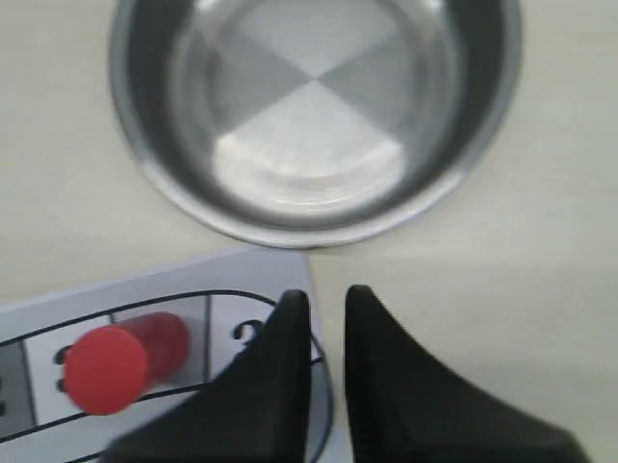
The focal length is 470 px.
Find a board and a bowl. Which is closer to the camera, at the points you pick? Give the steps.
Board: at (58, 300), depth ≈ 24.2 cm
Bowl: at (135, 146), depth ≈ 20.3 cm
Comparison: 20.3 < 24.2
Closer to the camera: bowl
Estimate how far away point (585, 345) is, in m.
0.237
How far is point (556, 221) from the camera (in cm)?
24.4
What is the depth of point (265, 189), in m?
0.245
